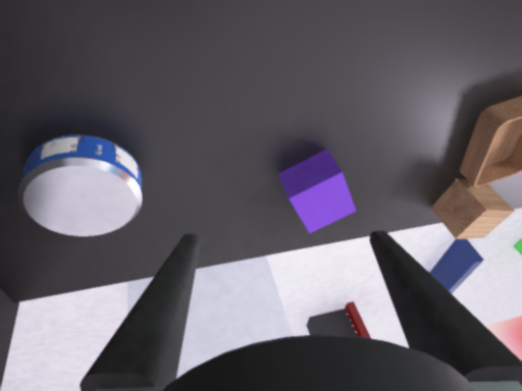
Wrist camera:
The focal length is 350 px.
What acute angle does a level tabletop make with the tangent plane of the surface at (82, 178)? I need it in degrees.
0°.
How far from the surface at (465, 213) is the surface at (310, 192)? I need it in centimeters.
23.0 cm.
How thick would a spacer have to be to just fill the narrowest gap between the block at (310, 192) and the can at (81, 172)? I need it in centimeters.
13.0 cm.
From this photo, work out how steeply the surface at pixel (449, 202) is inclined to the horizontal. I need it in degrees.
90°.
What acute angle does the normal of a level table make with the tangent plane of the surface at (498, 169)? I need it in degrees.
1°.
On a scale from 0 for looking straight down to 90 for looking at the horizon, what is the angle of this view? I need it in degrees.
49°.
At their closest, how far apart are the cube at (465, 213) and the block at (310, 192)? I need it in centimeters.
16.2 cm.
